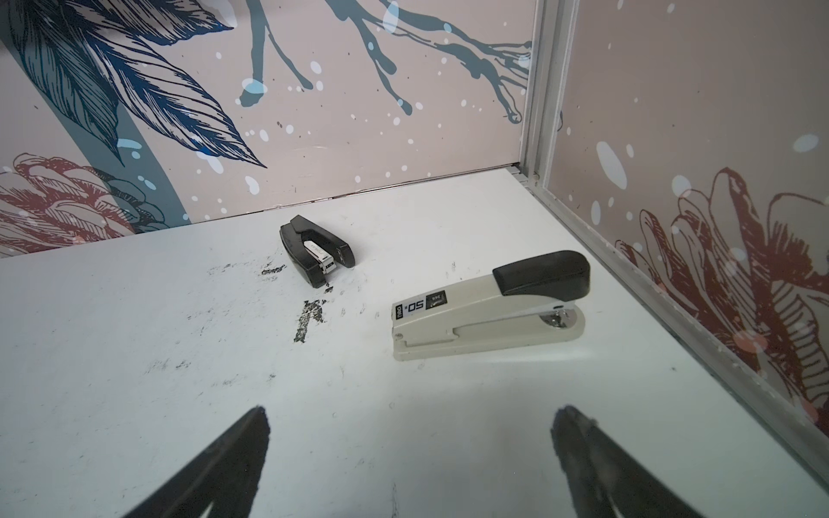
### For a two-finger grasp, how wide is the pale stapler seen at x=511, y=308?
2.2 inches.

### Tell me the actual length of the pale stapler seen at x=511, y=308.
5.5 inches.

